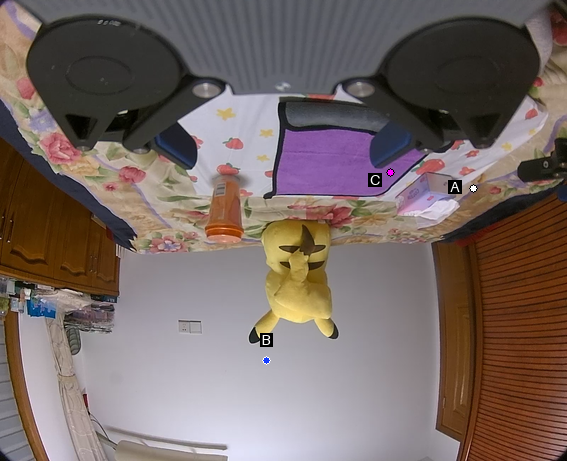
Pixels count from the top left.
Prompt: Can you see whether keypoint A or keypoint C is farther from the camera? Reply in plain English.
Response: As for keypoint A and keypoint C, the farther away is keypoint A.

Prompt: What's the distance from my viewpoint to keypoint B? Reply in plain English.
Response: From the viewpoint of this photo, keypoint B is 1653 mm away.

